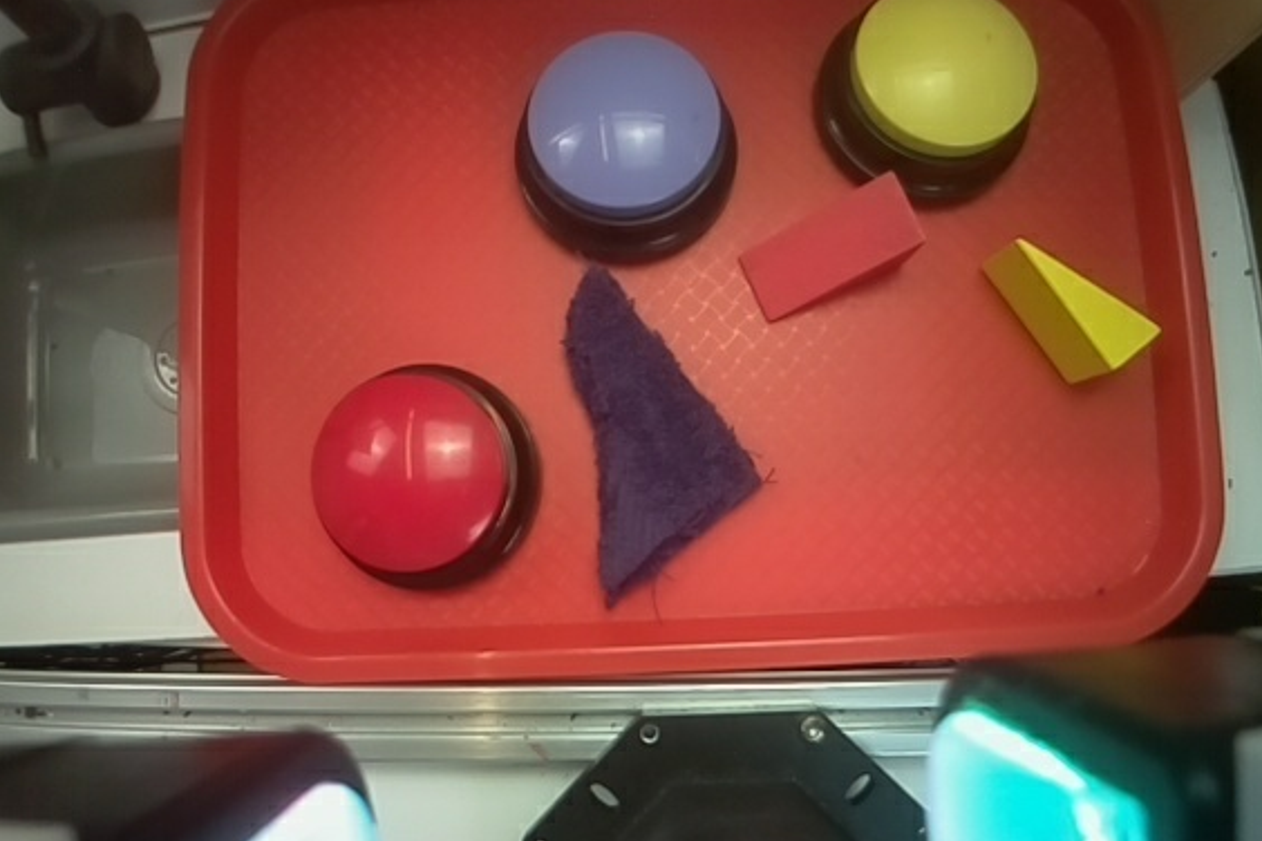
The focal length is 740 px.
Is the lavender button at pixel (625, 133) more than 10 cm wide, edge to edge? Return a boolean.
false
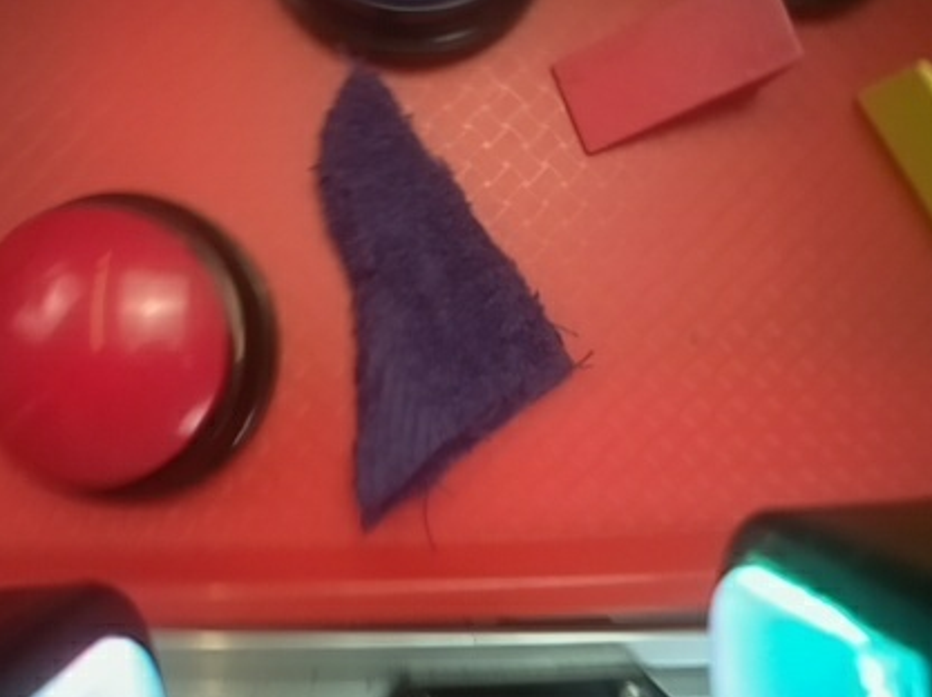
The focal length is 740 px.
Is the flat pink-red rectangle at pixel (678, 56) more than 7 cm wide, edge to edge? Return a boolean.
false
